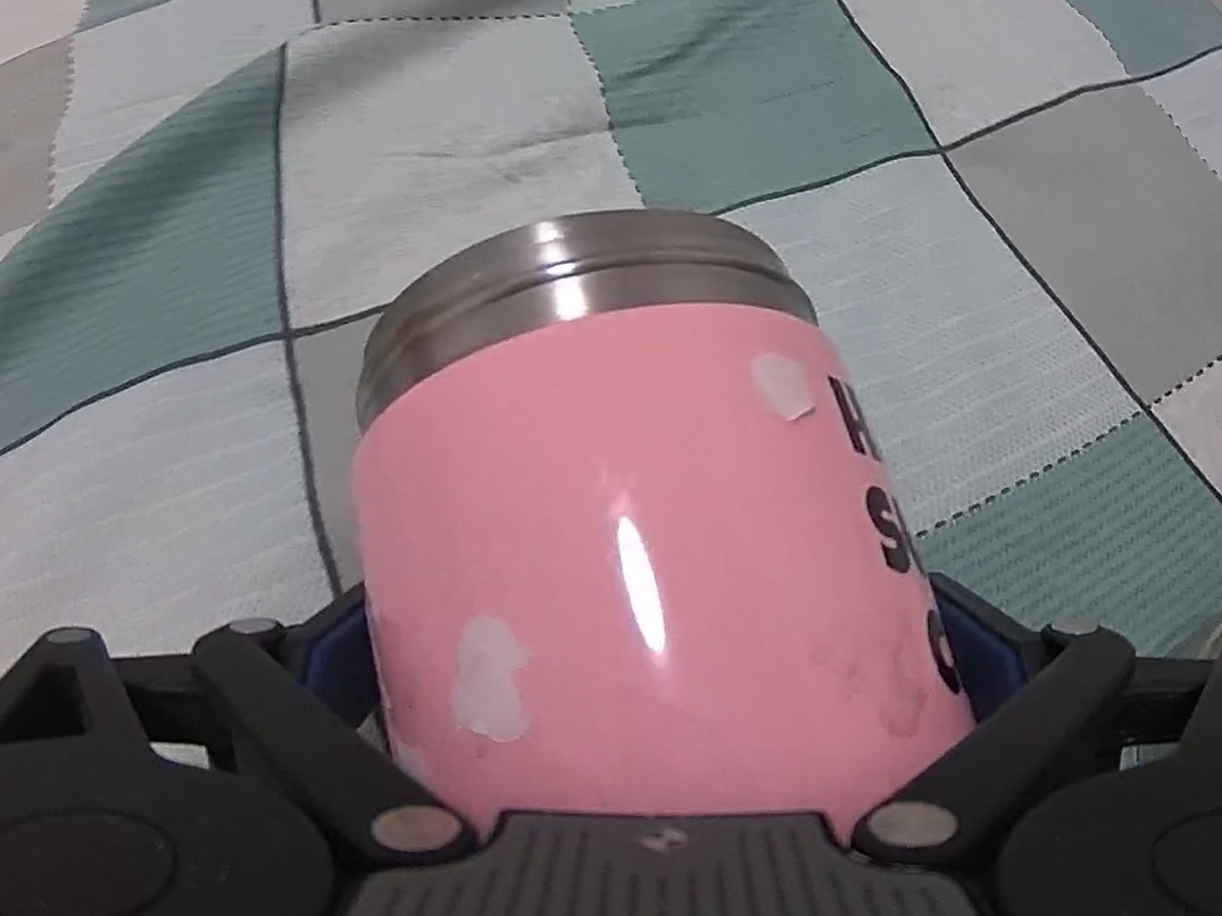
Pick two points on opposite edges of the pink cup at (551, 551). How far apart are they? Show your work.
Real size ≈ 6.8 cm
Endpoints: (366, 582), (890, 497)
Size in the image = √((890 − 366)² + (582 − 497)²) = 531 px
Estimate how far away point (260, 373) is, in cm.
18.0
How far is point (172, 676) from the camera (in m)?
0.084
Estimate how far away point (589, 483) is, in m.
0.093
